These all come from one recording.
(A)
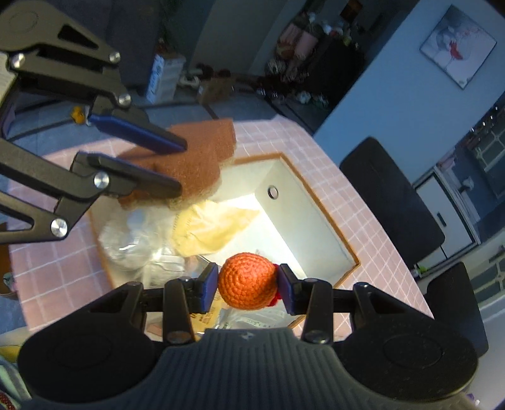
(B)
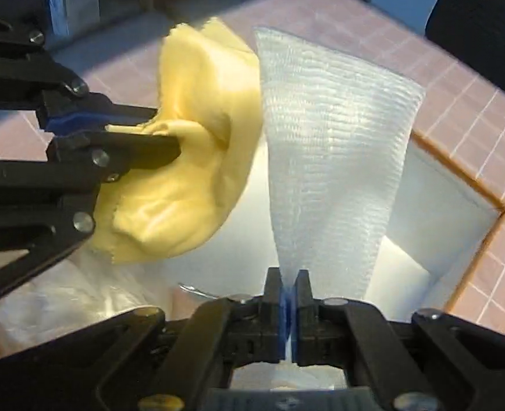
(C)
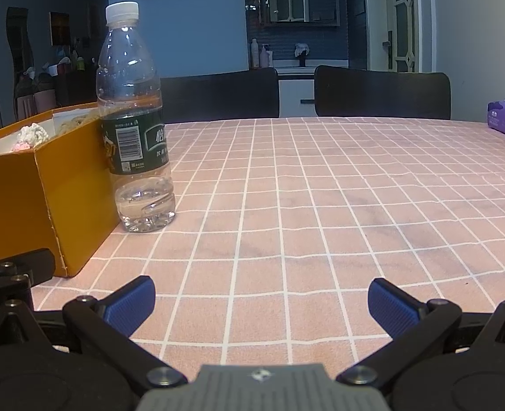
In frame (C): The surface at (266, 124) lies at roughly 26.2 inches from the camera.
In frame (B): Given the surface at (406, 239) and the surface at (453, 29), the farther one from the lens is the surface at (453, 29).
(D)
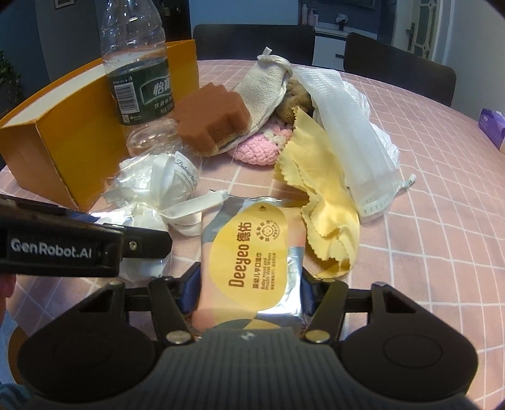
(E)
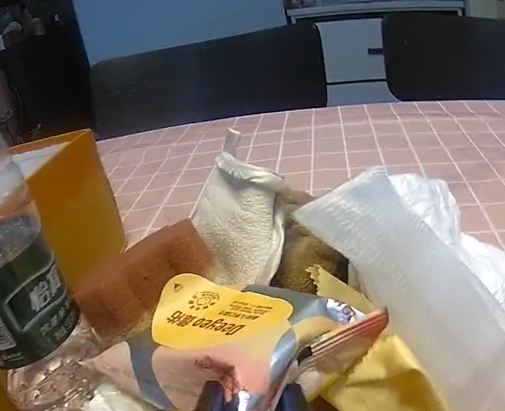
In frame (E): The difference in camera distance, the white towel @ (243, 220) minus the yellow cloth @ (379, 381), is 3.2 inches.
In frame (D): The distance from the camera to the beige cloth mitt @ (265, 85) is 8.9 inches.
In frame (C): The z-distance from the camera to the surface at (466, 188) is 13.4 inches.
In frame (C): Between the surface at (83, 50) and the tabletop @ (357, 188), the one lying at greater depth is the surface at (83, 50).
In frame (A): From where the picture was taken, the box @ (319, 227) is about 12.7 inches away.
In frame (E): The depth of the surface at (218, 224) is 10.2 inches.
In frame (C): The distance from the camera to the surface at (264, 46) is 82.5 inches.
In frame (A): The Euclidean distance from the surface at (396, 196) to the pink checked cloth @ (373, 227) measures 5.1 inches.
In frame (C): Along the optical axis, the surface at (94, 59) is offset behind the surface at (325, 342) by 110.9 inches.
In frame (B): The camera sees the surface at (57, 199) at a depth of 4.7 inches.
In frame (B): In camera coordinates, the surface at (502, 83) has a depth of 20.5 inches.
